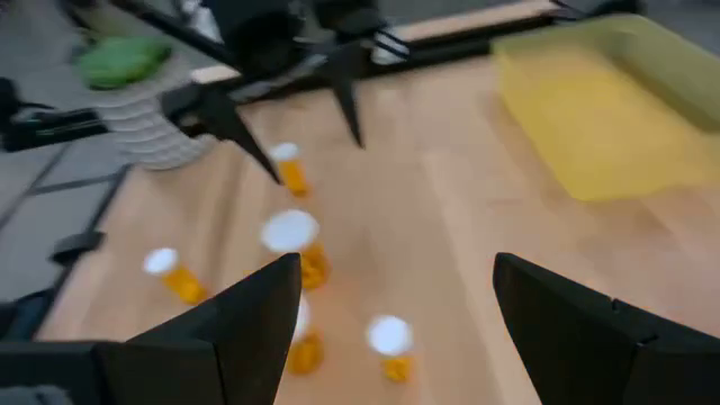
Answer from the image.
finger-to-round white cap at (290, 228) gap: 212 mm
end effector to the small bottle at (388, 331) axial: 98 mm
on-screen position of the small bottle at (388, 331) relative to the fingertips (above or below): below
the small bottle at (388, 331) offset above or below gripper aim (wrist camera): 106 mm down
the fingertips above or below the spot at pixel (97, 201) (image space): below
